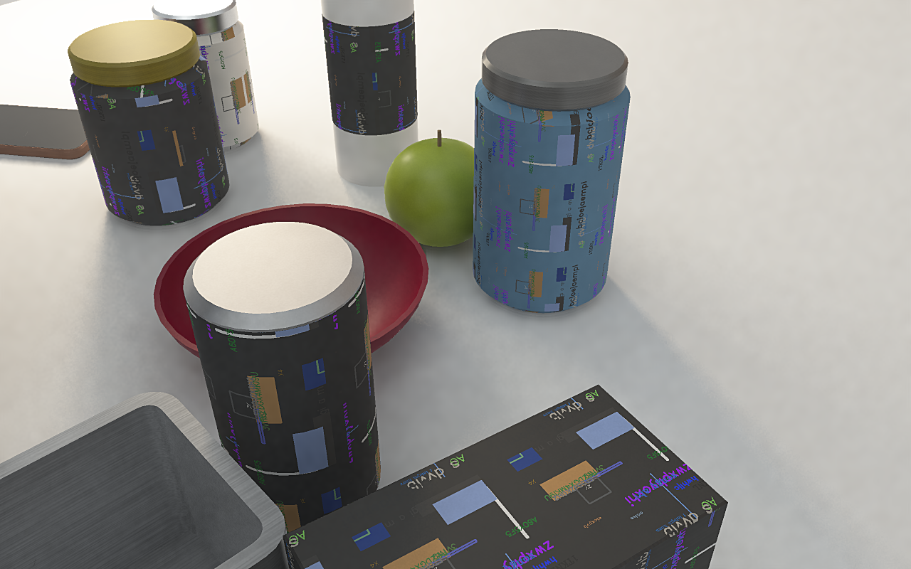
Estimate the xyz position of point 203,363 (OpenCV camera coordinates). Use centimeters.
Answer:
(-9.4, 3.0, 31.7)

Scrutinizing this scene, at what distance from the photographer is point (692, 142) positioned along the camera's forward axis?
64.9 centimetres

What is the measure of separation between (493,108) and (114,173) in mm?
258

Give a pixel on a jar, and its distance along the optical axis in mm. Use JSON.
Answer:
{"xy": [149, 120], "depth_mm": 507}

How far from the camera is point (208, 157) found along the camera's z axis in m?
0.547

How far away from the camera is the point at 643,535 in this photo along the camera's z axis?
0.869 feet

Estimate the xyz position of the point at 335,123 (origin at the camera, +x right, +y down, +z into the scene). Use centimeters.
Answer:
(-8.3, -11.1, 58.3)

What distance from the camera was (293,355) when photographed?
11.68 inches

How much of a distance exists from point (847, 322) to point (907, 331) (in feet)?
0.104

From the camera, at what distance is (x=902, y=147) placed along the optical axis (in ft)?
2.105

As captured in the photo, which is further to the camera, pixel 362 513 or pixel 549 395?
pixel 549 395

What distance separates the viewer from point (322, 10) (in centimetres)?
54.0

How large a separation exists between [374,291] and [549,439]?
0.212m

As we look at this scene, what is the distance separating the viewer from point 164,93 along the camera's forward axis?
502mm

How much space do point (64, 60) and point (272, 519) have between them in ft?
2.153

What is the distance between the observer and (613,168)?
0.437 m

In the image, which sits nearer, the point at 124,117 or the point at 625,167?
the point at 124,117

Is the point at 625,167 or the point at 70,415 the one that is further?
the point at 625,167
